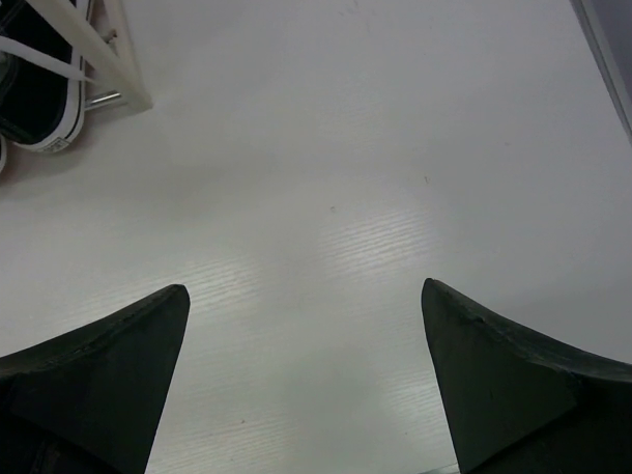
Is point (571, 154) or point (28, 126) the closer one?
point (28, 126)

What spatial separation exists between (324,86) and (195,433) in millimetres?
337

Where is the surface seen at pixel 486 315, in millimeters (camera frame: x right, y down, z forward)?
(44, 20, 105)

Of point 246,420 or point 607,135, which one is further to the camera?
point 607,135

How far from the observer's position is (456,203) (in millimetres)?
372

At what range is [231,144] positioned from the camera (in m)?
0.390

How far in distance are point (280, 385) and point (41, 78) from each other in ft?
1.048

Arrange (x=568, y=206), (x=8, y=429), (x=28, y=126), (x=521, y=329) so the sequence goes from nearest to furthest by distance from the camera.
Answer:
(x=8, y=429) < (x=521, y=329) < (x=28, y=126) < (x=568, y=206)

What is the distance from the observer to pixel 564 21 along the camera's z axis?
398 mm

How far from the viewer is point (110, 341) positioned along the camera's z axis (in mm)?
94

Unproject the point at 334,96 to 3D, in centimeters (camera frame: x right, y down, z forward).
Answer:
(1.8, -13.4, 39.4)

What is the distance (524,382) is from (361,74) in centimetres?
37.1

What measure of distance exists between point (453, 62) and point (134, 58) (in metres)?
0.309

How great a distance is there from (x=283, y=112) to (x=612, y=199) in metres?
0.314

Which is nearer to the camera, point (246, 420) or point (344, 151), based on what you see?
point (246, 420)

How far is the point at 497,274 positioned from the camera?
1.182 feet

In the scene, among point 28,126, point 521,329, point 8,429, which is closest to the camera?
point 8,429

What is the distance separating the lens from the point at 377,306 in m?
0.360

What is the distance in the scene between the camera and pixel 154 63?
0.408m

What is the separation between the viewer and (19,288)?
1.235ft

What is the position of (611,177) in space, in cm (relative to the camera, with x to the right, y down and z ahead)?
(27.2, -5.4, 37.0)

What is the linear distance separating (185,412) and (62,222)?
0.692 feet

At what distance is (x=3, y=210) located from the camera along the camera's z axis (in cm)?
38.9
